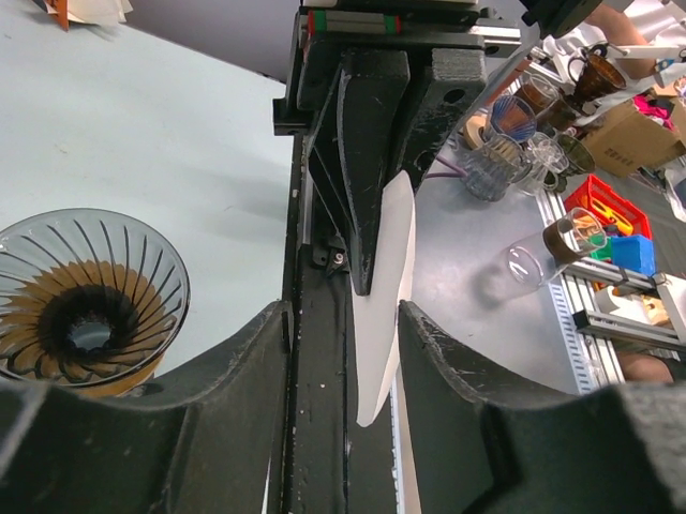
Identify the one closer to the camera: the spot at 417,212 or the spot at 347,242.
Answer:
The spot at 347,242
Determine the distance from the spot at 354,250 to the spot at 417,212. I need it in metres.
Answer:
Roughly 0.503 m
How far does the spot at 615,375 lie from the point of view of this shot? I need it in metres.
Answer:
Roughly 0.708 m
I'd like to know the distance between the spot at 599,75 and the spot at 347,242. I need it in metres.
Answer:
Roughly 0.872 m
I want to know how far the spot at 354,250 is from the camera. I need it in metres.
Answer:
Roughly 0.210 m
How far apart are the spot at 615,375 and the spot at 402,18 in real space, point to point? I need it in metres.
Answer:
Roughly 0.771 m
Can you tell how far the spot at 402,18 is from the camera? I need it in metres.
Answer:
Roughly 0.141 m
